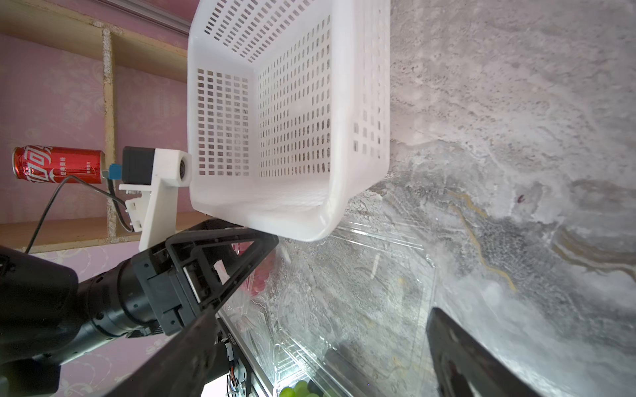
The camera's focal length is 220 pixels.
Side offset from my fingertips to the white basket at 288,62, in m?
0.046 m to the left
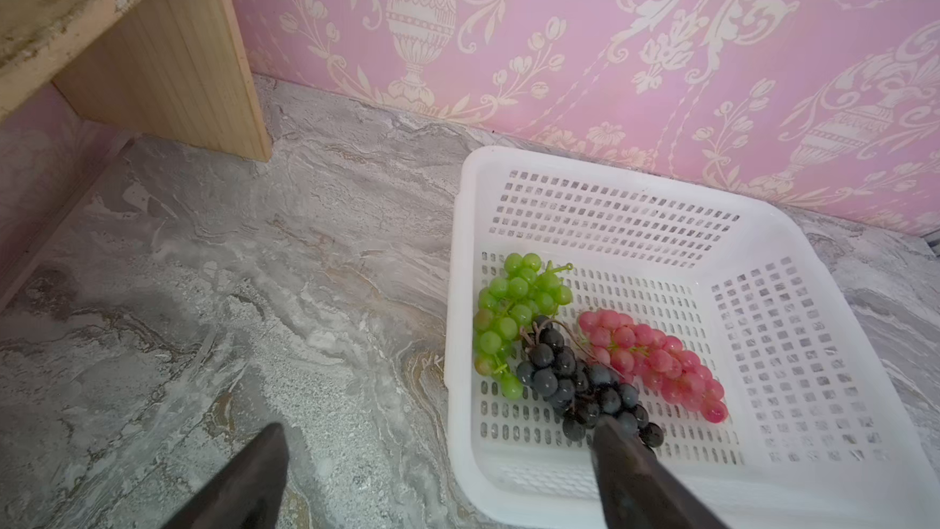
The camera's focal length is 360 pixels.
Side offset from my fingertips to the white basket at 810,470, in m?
0.309 m to the right
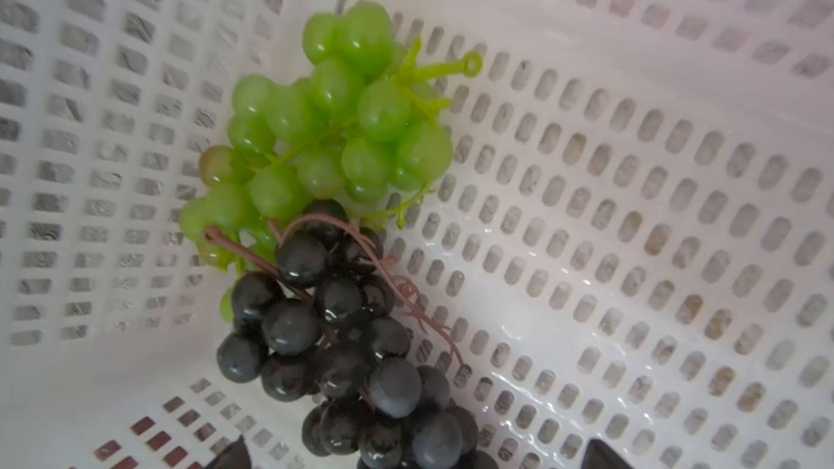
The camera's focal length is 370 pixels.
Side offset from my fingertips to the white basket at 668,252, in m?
0.089 m to the right
